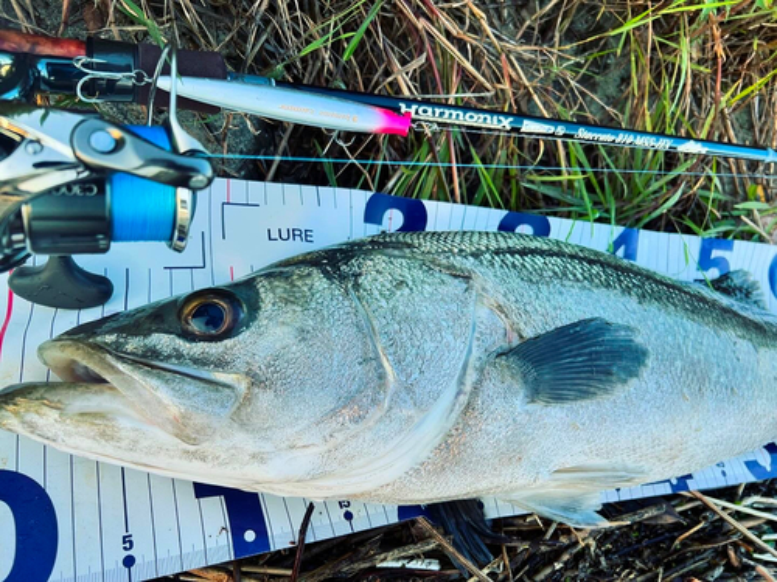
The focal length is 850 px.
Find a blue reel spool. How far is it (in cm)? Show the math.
Location: (142, 200)
Edge pixels: (139, 241), (149, 128)
Span in the image = √((149 - 139)² + (241 - 128)²) = 113 px
Actual span ≈ 4.5 cm
Depth = focal length × actual span / span in the image = 850 × 4.5 / 113 = 33.8 cm
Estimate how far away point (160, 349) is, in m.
0.322
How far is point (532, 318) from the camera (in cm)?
39.0
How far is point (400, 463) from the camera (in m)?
0.356
